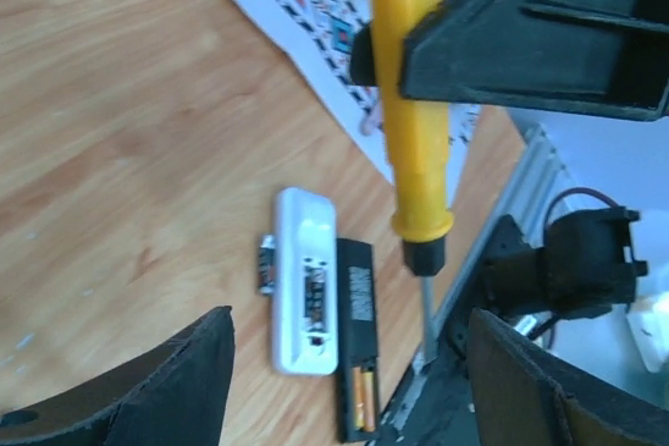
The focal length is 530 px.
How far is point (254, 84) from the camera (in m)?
0.401
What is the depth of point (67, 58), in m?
0.307
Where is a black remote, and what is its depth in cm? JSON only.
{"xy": [355, 319], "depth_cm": 39.4}
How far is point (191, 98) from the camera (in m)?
0.359
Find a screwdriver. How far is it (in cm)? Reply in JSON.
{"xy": [412, 117], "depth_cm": 13.5}
